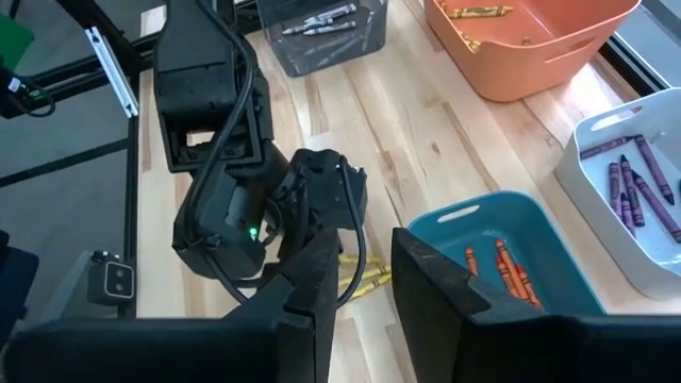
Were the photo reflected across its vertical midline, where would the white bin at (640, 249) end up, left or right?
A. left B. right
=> A. left
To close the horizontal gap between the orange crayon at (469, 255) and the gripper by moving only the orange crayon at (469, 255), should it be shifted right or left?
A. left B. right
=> A. left
